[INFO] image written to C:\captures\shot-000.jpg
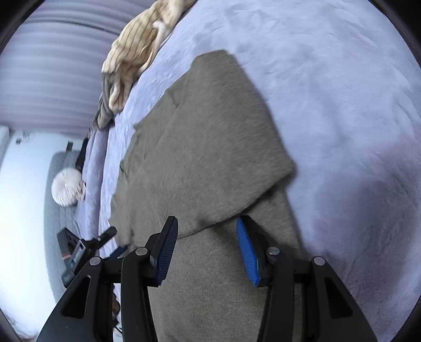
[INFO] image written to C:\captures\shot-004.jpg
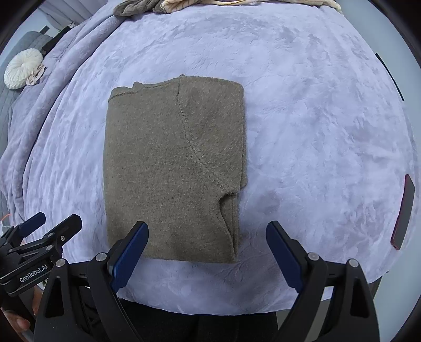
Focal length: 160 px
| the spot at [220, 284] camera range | 0.197 metres |
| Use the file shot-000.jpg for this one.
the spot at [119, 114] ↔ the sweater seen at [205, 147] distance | 0.473 metres |
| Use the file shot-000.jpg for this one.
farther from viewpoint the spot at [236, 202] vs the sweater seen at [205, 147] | the sweater seen at [205, 147] |
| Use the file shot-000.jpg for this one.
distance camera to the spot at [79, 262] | 0.176 metres |
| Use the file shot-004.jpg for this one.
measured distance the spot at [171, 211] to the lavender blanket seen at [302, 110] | 0.243 metres |
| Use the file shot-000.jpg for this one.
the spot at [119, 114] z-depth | 0.458 metres |
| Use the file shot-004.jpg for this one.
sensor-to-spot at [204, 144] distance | 0.193 metres |
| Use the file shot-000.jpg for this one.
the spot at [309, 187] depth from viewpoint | 0.086 metres |
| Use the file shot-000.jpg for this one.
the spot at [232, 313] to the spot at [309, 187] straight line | 0.124 metres |
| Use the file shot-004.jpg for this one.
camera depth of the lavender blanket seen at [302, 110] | 0.206 metres |
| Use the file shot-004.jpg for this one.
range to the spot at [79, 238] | 0.260 metres |
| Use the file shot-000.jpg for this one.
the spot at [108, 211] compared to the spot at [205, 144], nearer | the spot at [205, 144] |
